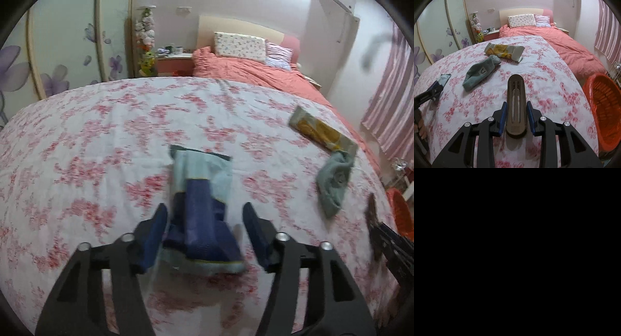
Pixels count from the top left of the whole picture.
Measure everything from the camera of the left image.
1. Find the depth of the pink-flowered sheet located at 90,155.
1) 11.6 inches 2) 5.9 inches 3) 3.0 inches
2
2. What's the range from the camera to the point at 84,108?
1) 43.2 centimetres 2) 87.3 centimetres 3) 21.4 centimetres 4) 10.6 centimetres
3
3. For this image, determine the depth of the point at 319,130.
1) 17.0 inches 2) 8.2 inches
2
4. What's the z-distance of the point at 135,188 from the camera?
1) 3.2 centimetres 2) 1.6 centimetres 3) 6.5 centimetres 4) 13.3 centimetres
4
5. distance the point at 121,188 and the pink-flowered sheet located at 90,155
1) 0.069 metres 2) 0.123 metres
1
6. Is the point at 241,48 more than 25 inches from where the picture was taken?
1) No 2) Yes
2
